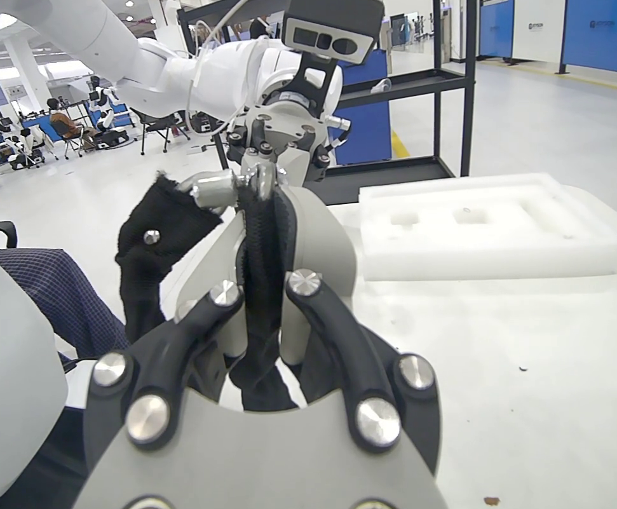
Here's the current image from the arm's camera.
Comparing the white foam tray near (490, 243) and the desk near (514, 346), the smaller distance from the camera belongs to the desk.
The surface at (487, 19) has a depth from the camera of 3963 mm.
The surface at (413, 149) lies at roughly 2302 mm from the camera.
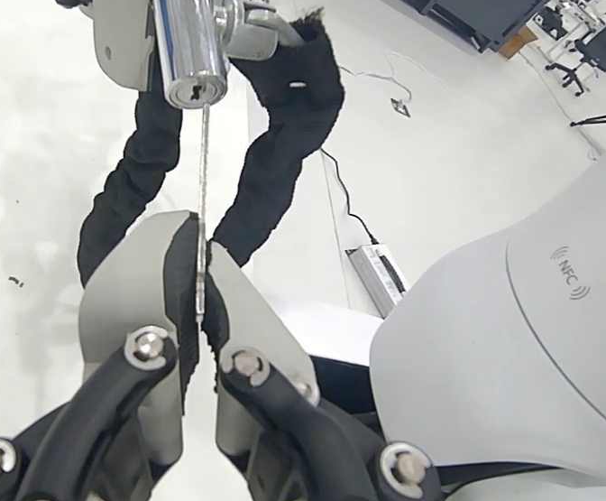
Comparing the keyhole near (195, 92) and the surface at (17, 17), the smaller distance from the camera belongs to the keyhole near (195, 92).
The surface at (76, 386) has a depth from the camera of 271 mm.
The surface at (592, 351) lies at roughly 306 mm from the camera.
